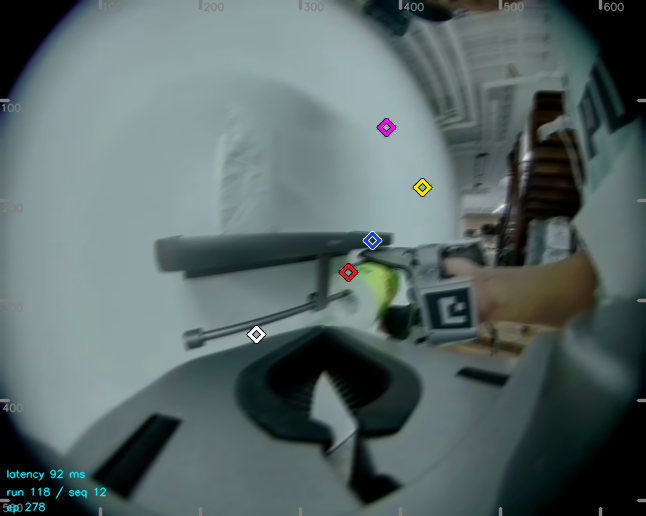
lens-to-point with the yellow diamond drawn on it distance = 63.4 cm
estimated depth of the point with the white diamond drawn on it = 20.4 cm
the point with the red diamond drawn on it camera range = 20.7 cm
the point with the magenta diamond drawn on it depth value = 38.6 cm
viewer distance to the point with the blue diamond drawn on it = 19.8 cm
